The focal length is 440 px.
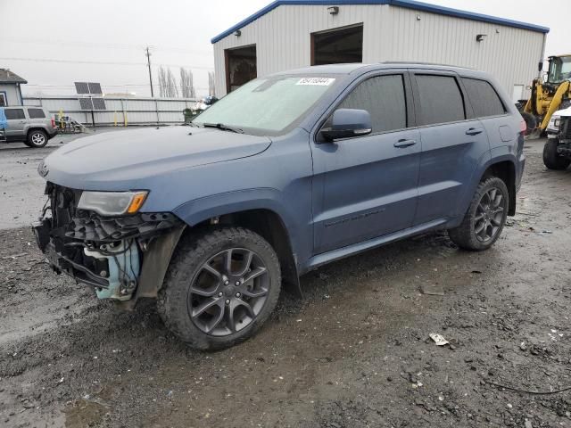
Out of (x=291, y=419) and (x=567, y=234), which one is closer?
(x=291, y=419)

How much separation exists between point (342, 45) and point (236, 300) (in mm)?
19125

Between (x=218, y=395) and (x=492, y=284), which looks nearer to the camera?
(x=218, y=395)

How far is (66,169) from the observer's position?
2.65 meters

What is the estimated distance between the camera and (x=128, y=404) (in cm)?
238

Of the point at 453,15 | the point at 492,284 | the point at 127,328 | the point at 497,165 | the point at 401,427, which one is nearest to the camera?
the point at 401,427

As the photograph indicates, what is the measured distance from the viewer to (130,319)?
3.27 metres

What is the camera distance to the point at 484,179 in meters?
4.47

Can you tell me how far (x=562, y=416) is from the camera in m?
2.27

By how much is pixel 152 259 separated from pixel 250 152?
0.88 metres

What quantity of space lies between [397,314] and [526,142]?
16.1 m

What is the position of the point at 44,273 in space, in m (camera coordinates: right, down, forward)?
(-2.24, 0.55, 4.08)

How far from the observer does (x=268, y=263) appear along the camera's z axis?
115 inches

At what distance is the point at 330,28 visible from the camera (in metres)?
15.4

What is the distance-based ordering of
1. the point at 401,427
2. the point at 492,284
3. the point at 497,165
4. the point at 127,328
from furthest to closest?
1. the point at 497,165
2. the point at 492,284
3. the point at 127,328
4. the point at 401,427

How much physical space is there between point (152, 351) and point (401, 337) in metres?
1.68

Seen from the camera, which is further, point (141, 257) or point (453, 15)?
point (453, 15)

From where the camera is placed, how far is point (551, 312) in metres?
3.37

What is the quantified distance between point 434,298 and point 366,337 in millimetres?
917

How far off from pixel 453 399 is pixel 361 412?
1.72ft

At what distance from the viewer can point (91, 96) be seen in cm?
3316

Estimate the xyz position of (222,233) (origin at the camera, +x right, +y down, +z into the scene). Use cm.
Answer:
(-39, 12, 272)

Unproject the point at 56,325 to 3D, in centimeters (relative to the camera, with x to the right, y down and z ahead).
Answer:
(-166, 81, 319)
